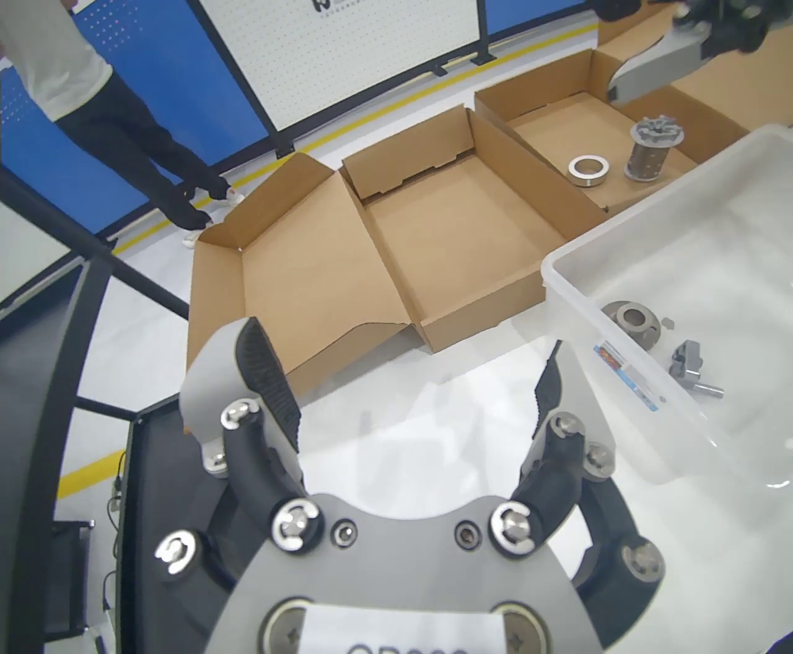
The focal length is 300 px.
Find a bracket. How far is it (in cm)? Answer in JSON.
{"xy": [690, 371], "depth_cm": 23.6}
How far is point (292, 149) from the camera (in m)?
1.767
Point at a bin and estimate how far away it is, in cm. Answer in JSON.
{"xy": [619, 247], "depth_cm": 26.9}
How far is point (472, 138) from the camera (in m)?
0.445
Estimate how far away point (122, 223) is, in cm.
171.7
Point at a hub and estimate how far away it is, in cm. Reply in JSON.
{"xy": [633, 320], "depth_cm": 27.9}
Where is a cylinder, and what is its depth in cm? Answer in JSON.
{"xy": [650, 148], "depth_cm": 32.1}
